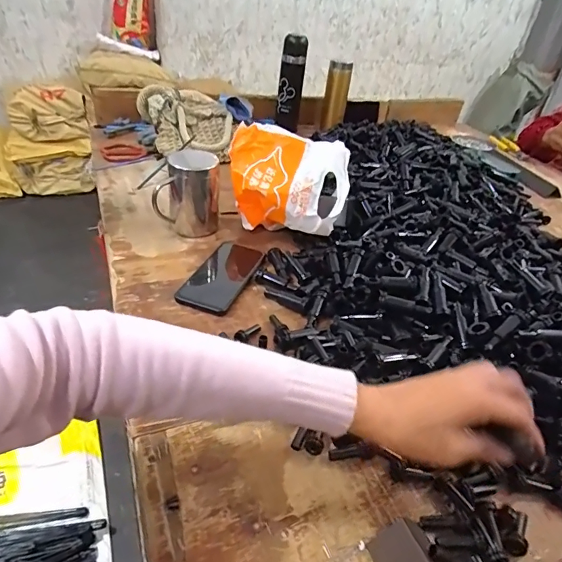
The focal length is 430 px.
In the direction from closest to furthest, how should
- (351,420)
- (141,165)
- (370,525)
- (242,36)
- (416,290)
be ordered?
(351,420), (370,525), (416,290), (141,165), (242,36)

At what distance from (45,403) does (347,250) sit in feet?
1.479

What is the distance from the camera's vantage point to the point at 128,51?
223.0cm

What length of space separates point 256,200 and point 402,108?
0.833 m

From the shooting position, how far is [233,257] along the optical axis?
30.25 inches

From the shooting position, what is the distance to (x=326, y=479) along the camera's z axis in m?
0.399

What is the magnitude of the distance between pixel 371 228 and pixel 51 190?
1939mm

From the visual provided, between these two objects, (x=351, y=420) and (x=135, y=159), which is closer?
(x=351, y=420)

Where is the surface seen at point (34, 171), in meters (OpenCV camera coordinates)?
(-1.188, -0.526, 2.077)

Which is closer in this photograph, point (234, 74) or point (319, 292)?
point (319, 292)

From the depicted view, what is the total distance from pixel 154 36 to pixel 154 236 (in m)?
2.130

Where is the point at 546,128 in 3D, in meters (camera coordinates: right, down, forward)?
(0.753, -0.434, 1.225)

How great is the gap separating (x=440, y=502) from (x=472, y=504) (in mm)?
28

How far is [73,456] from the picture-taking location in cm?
111.3

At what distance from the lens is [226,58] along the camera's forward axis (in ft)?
7.800

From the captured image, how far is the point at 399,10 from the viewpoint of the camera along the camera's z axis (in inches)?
96.79

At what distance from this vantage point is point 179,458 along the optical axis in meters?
0.398

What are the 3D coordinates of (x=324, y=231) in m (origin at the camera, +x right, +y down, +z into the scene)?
(0.068, -0.077, 0.676)

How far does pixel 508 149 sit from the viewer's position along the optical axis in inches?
48.15

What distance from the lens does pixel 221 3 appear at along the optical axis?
7.539ft

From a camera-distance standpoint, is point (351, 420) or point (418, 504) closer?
point (351, 420)

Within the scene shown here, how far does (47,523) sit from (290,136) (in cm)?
99.3

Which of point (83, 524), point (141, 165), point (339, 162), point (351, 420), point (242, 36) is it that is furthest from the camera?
point (242, 36)
